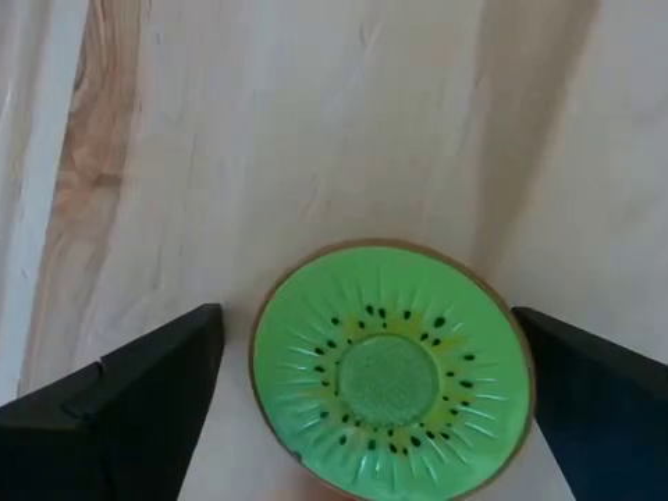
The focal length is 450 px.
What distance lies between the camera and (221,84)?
0.102m

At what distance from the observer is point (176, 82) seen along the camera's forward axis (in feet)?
0.331

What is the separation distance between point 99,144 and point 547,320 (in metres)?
0.105

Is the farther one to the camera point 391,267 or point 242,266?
point 242,266

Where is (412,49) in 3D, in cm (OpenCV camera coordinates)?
(1.8, -4.7, 10.5)

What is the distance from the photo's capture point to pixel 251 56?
0.102 meters

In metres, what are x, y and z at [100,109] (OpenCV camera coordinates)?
(-0.052, -0.032, 0.100)

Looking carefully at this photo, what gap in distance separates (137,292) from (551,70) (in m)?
0.110

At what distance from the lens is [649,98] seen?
11.0cm

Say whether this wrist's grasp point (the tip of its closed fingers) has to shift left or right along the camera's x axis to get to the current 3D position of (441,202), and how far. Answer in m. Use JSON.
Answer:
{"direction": "right", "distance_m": 0.018}

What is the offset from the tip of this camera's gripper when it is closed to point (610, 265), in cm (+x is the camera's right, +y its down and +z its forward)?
(6.0, -1.6, 0.1)

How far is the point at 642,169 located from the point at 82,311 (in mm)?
137

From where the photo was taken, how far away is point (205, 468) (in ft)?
0.342

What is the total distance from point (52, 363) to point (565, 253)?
12.3 centimetres

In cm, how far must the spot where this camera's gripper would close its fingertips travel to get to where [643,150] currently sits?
8.1

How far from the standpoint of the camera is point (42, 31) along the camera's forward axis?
0.321 feet

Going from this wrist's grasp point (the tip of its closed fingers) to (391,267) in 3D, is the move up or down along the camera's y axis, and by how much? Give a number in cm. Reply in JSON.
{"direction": "up", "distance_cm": 1.7}

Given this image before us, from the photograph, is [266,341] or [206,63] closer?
[266,341]

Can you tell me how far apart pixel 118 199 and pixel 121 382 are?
4.9 cm

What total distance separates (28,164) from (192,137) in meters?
0.037

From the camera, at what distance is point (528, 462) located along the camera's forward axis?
11.1 centimetres

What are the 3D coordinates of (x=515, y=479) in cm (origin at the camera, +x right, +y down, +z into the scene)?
(4.5, 5.6, 11.1)

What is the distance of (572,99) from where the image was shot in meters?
0.109

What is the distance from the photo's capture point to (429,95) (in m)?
0.106
